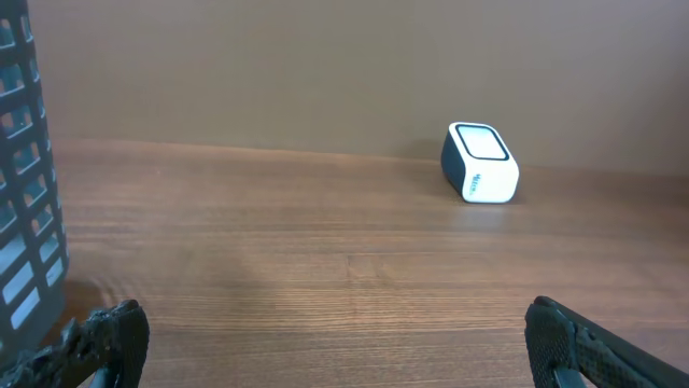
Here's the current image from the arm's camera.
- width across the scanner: 4.6 inches.
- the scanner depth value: 20.2 inches.
